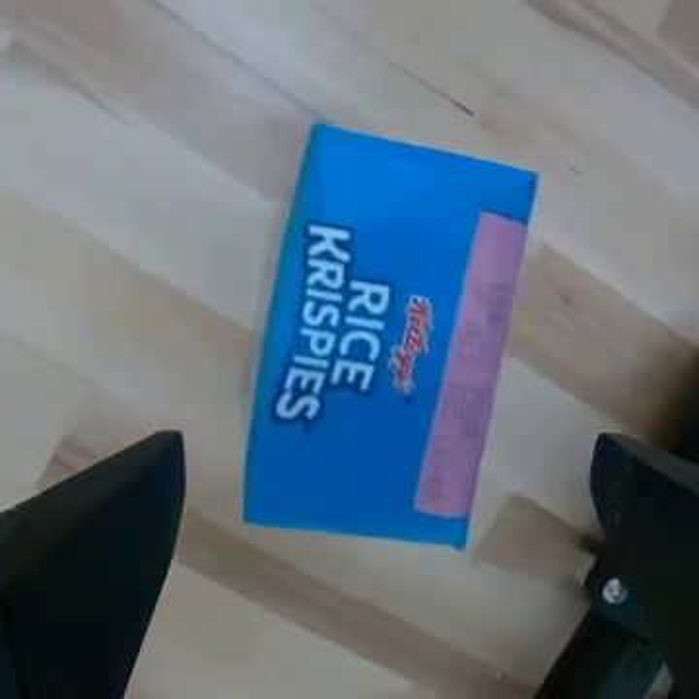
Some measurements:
Does a 0.03 meters opening suffice to grasp the blue cereal box across its width? Reply YES or NO.
=> NO
Okay, and how long is the blue cereal box in metres? Just the number.
=> 0.069
